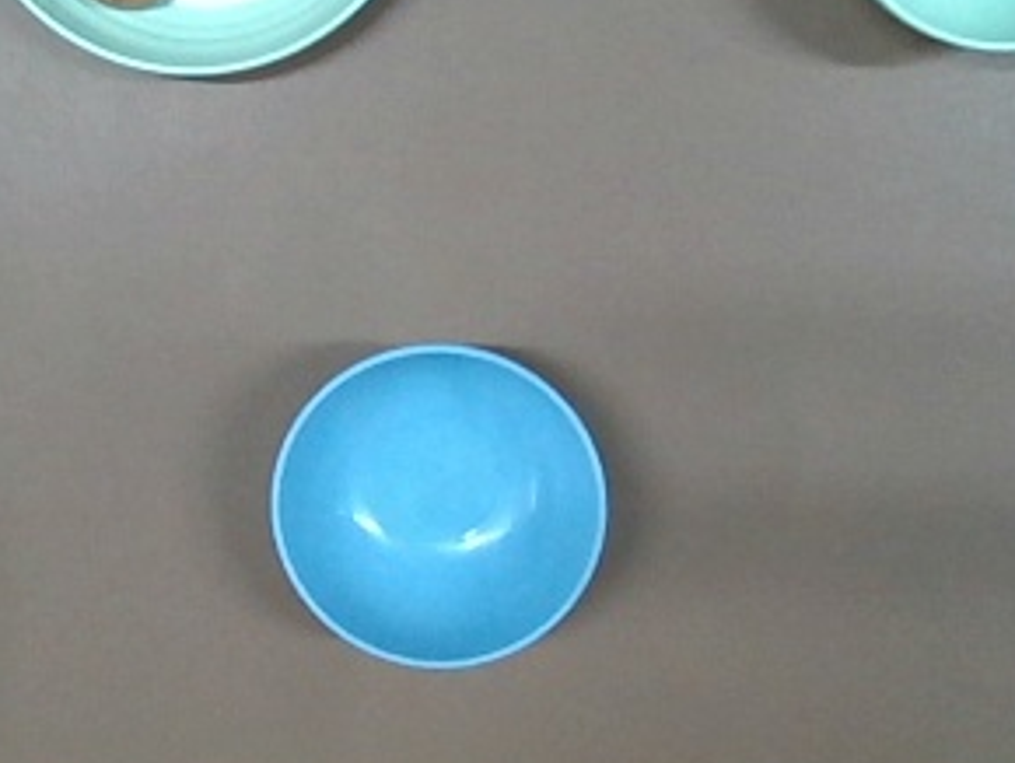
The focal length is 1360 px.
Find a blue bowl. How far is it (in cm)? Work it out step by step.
Position in the image: (442, 509)
Opposite edges: (274, 507), (603, 507)
Span in the image = 603 - 274 = 329 px
Actual span ≈ 13.7 cm
Distance = focal length * actual span / span in the image = 1360 * 13.7 / 329 = 56.6 cm
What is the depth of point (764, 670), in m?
0.609
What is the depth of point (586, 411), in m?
0.597
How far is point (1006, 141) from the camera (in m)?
0.565
